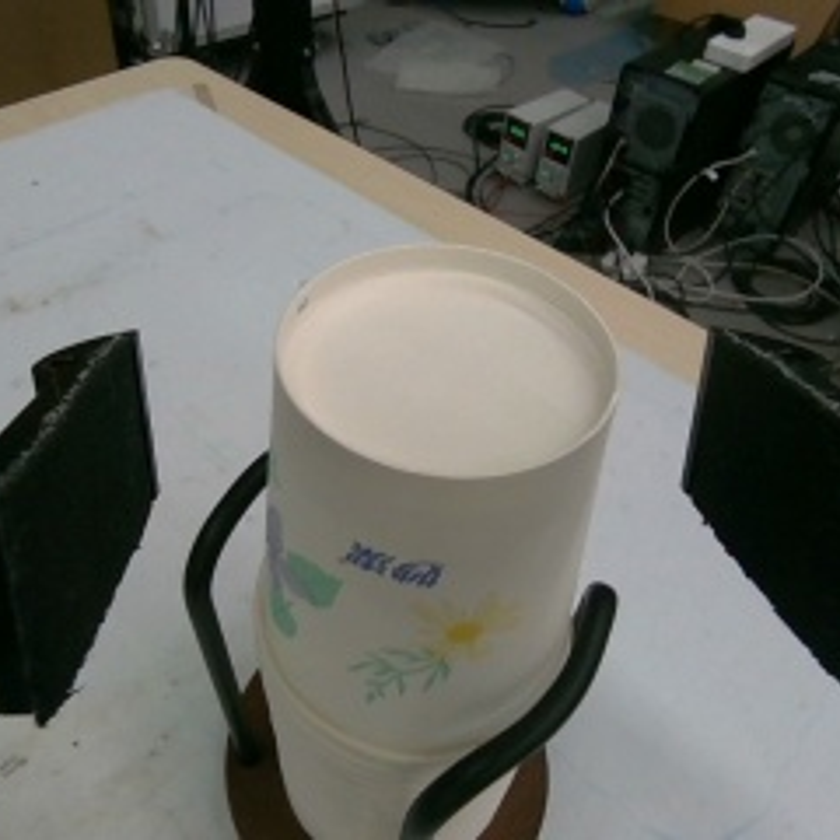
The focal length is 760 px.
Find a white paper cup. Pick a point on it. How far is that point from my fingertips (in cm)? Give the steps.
Where the fingertips would meet: pixel (419, 463), depth ≈ 11.2 cm
White paper cup: pixel (446, 390), depth ≈ 12.3 cm
Forward = object depth − fingertip depth = 12.3 − 11.2 = 1.1 cm
Right of the fingertips ≈ 0.5 cm
Down from the fingertips ≈ -1.1 cm
Total distance = √(forward² + right² + down²) = √(1.1² + 0.5² + (-1.1)²) = 1.6 cm
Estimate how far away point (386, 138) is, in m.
2.08
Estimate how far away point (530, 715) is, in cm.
14.4
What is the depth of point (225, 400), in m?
0.38
